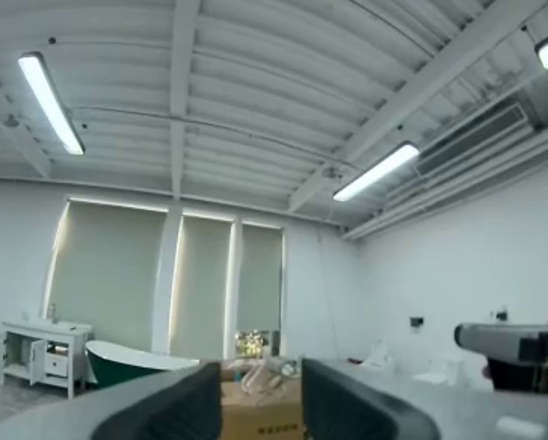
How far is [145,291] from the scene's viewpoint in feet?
9.039

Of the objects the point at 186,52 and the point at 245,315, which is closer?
the point at 186,52

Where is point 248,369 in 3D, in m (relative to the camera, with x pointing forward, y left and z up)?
(2.105, 0.252, -1.577)

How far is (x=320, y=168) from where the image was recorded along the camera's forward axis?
2888 millimetres

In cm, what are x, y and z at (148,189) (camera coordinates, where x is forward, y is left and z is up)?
(295.4, 174.5, 45.7)

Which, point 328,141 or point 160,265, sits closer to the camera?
point 328,141

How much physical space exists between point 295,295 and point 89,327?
118.79 inches

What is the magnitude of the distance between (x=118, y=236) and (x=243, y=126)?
7.586 feet

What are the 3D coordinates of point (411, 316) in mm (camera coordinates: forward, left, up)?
(3008, -2089, -1398)

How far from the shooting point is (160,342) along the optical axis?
2543 mm

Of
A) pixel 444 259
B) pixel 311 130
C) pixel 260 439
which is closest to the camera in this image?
pixel 260 439

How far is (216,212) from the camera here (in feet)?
11.566

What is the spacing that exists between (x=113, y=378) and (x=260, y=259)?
101.25 inches

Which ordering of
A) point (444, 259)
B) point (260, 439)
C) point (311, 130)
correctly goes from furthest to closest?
point (444, 259)
point (311, 130)
point (260, 439)

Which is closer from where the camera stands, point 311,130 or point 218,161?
point 311,130

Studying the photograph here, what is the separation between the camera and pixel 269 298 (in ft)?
11.282

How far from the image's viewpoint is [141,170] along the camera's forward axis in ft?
9.409

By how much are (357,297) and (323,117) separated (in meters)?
3.177

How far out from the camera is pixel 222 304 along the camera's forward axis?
313.4 cm

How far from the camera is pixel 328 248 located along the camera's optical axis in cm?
411.4

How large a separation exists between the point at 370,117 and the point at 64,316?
435.7 centimetres

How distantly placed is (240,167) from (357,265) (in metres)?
2.850

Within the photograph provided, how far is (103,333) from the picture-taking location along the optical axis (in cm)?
232.1
